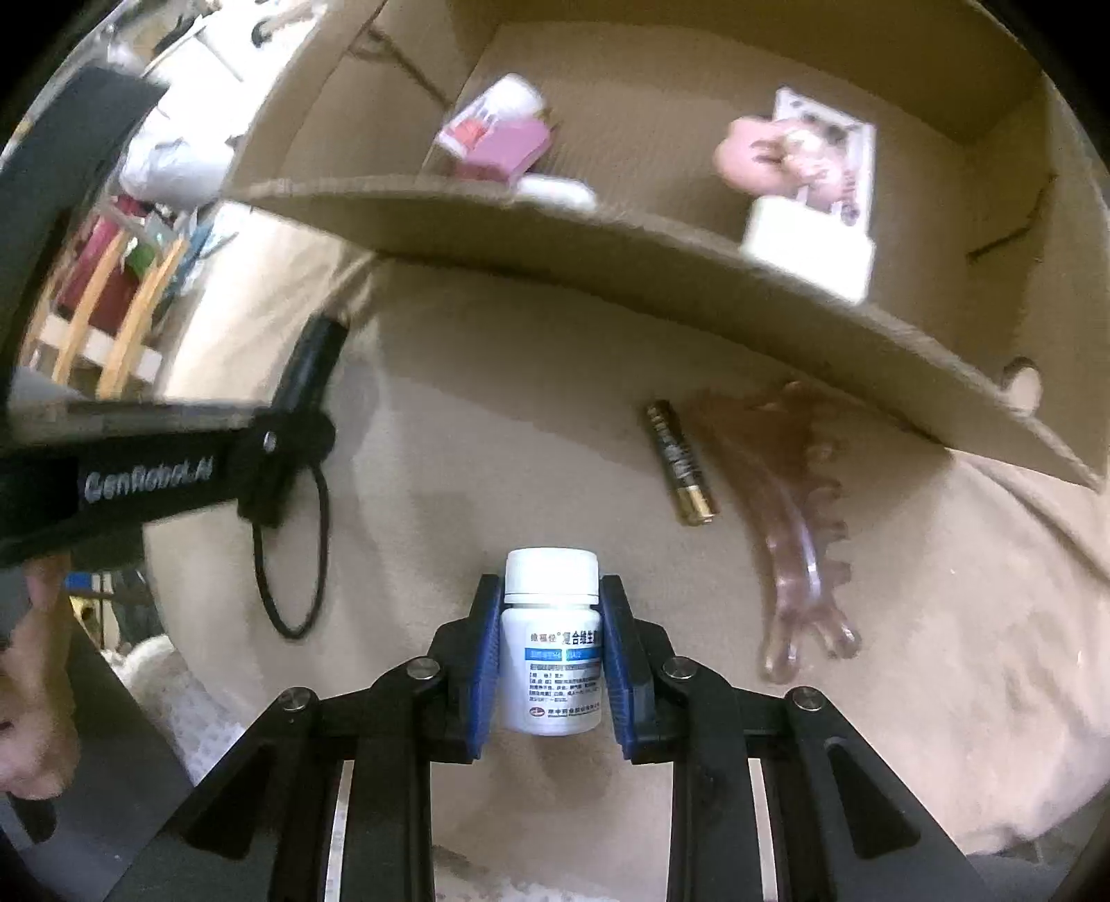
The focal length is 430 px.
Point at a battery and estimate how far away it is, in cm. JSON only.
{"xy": [680, 462], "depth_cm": 13.4}
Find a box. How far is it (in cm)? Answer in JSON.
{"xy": [625, 236], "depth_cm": 6.8}
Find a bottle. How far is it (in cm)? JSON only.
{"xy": [553, 642], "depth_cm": 9.8}
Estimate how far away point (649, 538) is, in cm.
13.2
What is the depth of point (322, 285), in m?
0.175
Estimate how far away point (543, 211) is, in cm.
6.7
